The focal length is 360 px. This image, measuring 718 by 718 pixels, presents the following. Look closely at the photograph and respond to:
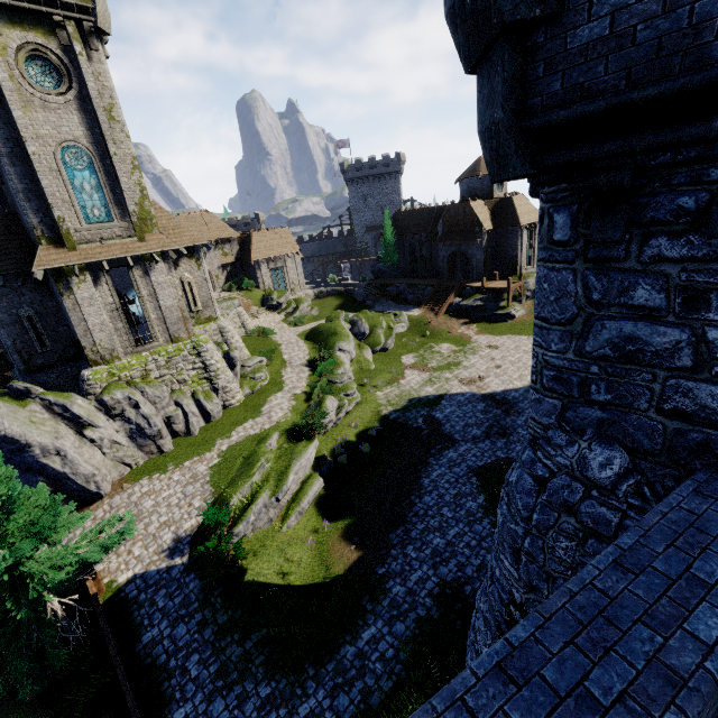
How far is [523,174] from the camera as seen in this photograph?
411cm

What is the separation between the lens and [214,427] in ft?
74.6

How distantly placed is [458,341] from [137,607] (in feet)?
104

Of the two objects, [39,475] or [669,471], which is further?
[39,475]

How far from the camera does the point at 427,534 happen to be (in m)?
16.2

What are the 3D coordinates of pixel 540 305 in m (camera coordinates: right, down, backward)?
(2.54, -0.75, -5.03)

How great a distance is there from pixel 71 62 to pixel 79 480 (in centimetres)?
2052

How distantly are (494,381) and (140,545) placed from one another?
2442cm

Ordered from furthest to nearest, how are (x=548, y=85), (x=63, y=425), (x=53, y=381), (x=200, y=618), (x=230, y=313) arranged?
(x=230, y=313) > (x=53, y=381) > (x=63, y=425) > (x=200, y=618) > (x=548, y=85)

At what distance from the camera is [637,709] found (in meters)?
2.38

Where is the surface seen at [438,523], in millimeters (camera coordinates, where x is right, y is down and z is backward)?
(3670, 7625, -16656)

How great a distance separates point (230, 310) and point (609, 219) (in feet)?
114

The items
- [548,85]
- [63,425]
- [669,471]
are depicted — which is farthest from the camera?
[63,425]

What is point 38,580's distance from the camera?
35.7 feet

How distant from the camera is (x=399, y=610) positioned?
526 inches

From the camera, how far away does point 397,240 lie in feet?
178

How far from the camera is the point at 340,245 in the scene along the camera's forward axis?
2849 inches

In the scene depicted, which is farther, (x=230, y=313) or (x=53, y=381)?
(x=230, y=313)

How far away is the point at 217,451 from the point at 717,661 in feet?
68.8

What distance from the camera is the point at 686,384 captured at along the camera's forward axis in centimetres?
411

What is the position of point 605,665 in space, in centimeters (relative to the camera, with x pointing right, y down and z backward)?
(180, 224, -262)

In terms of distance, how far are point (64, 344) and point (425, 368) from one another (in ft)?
85.0
